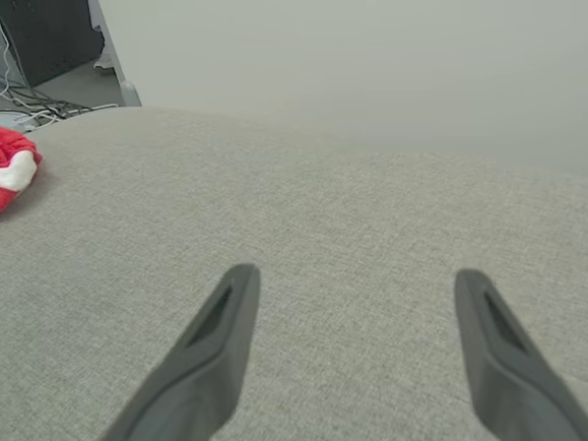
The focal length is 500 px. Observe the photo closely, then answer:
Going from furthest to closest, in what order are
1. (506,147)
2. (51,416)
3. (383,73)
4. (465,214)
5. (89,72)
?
(89,72)
(383,73)
(506,147)
(465,214)
(51,416)

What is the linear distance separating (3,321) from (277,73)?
64.1 centimetres

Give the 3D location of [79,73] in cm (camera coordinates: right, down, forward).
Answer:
(-96.6, -66.6, 244.3)

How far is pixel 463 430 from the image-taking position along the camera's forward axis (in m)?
0.169

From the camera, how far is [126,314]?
0.260 metres

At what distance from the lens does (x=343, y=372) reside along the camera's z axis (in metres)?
0.202

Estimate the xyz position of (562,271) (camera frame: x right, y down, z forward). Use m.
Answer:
(0.134, 0.025, 0.232)

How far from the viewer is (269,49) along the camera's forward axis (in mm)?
820

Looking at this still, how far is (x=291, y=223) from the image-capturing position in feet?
1.009

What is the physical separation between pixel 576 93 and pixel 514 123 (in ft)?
0.274

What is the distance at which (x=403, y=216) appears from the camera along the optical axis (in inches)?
11.68

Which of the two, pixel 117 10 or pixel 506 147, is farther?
pixel 117 10

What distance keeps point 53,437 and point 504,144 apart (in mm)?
599

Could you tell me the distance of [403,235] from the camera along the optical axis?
10.96 inches

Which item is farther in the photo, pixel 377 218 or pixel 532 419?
pixel 377 218

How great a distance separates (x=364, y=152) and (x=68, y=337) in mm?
250

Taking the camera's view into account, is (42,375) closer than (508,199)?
Yes

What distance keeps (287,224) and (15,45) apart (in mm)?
2146

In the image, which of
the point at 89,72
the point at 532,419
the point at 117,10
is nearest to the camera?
the point at 532,419

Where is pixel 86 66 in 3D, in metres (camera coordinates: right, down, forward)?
(-0.930, -0.695, 2.431)

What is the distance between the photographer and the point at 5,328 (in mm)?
270

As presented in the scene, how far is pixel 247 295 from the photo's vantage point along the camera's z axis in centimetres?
9.8

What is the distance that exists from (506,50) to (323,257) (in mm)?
446
